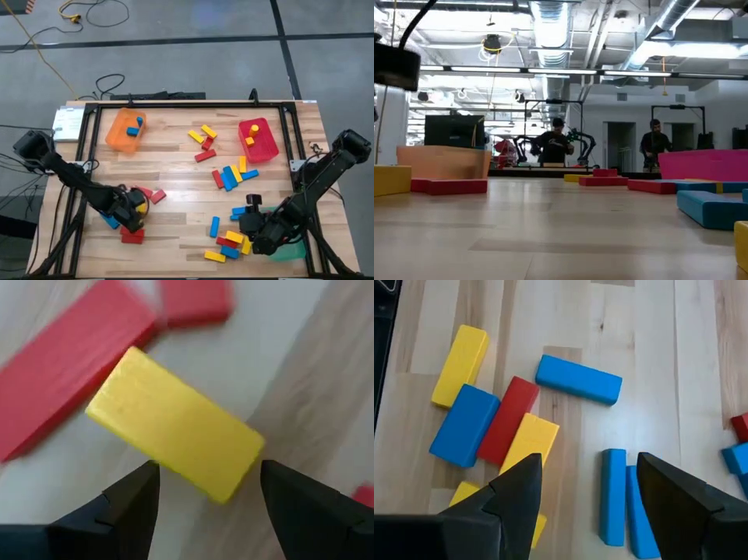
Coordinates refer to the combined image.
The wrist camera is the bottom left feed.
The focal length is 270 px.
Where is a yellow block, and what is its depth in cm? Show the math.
Location: (173, 423)
Edge pixels: (107, 378), (244, 474)
Size in the image = √((244 − 107)² + (474 − 378)²) = 167 px
Real size ≈ 5.9 cm
Distance from the camera = focal length × real size / size in the image = 270 × 5.9 / 167 = 9.5 cm
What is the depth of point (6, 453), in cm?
10.4
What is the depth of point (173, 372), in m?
0.123
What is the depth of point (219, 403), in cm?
12.6
